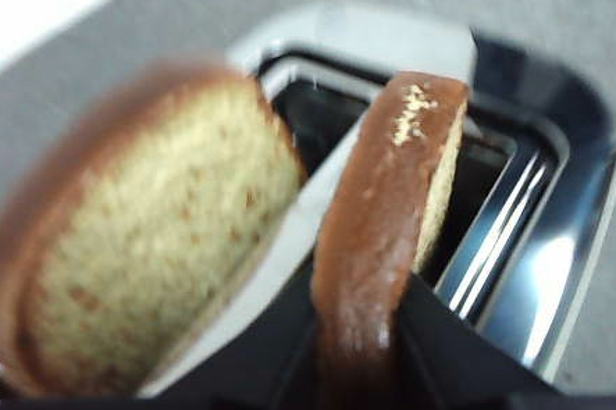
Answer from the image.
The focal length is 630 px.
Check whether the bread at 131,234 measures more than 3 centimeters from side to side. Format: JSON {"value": true}
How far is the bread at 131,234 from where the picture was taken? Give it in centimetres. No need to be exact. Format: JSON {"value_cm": 17}
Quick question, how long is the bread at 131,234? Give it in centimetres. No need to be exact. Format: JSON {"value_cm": 10}
